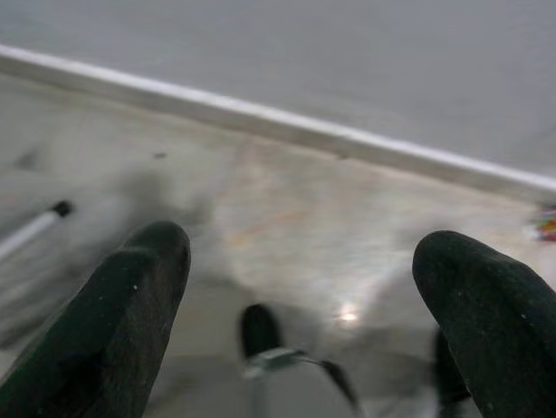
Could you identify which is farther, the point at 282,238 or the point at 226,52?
the point at 282,238

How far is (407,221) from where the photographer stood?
0.682 meters

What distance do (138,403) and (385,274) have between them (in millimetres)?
641

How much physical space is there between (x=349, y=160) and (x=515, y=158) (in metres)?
0.266

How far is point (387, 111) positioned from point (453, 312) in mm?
489

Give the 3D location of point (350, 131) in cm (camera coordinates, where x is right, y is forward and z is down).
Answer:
(12.2, 61.6, -12.9)

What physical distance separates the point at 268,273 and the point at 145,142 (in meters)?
0.362

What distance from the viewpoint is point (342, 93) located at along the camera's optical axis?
0.516 metres

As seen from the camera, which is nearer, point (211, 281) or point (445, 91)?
point (445, 91)

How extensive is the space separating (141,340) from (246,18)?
1.382 feet

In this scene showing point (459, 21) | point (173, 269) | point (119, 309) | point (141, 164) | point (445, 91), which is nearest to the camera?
point (119, 309)

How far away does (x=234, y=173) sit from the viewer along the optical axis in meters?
0.693

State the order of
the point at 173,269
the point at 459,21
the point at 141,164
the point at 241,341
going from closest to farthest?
the point at 173,269 → the point at 459,21 → the point at 241,341 → the point at 141,164

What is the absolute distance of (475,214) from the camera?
0.686 metres

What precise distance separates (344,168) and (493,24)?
37.5 centimetres

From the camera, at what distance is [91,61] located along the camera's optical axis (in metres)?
0.650

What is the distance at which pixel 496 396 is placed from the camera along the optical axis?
0.224 feet

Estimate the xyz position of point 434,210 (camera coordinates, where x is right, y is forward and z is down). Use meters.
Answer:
(0.291, 0.685, 0.004)

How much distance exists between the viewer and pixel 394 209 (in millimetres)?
685

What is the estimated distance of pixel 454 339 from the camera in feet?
0.272

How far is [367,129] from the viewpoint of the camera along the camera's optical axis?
1.967 ft

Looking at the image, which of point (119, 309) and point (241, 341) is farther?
point (241, 341)

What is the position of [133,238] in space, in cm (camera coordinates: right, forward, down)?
(-3.4, 8.6, 0.7)
